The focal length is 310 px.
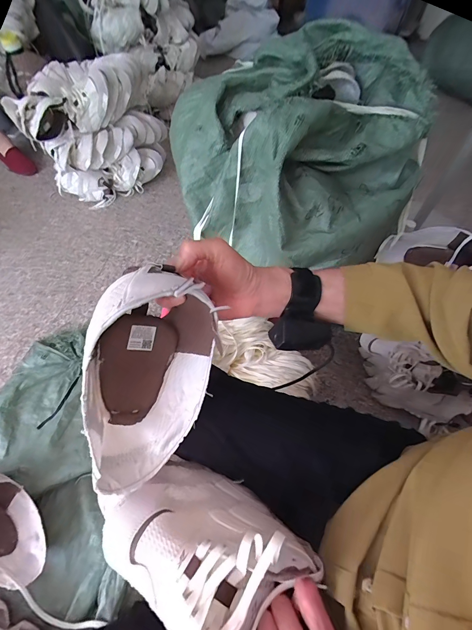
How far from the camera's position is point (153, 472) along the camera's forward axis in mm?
325

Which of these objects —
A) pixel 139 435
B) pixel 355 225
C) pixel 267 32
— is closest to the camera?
pixel 139 435

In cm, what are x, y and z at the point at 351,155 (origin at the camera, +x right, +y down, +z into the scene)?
(19.6, -27.0, 51.7)

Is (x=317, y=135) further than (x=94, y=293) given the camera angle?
No

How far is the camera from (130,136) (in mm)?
1082

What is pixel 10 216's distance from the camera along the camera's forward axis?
1169 millimetres

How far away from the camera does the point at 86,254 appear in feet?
3.58

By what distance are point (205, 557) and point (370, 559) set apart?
0.499 ft

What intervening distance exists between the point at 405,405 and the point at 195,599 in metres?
0.72

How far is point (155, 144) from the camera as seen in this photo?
1.19 meters

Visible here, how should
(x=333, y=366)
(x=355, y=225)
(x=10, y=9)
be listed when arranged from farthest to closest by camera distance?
(x=10, y=9), (x=333, y=366), (x=355, y=225)

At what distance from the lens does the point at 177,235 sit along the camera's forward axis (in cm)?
115.1

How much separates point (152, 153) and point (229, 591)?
1287mm

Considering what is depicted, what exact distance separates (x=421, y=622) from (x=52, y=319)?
1.04 meters

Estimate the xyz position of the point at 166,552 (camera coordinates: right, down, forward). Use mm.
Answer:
(-60, 207, 266)

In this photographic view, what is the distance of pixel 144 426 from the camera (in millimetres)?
323

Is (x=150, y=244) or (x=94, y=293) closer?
(x=94, y=293)

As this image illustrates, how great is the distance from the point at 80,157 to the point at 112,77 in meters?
0.27

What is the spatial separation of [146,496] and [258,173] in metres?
0.50

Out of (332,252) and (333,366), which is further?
(333,366)

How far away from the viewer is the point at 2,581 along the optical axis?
0.56m

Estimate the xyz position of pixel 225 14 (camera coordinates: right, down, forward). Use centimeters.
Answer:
(-5.6, -166.5, 168.9)

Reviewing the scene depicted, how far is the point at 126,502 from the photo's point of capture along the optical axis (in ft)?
0.94
